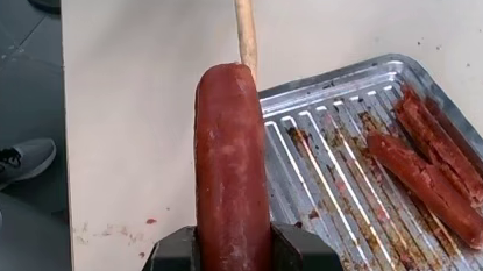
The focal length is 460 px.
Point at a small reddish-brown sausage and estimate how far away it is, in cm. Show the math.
Location: (419, 122)
Opposite edges: (427, 159), (451, 140)
Apparent size = sqrt((451 - 427)**2 + (159 - 140)**2) = 31 px
Physical size ~ 1.8 cm
Depth = focal length * physical size / apparent size = 460 * 1.8 / 31 = 26.7 cm
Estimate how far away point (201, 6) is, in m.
0.369
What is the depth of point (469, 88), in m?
0.310
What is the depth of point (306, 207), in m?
0.271
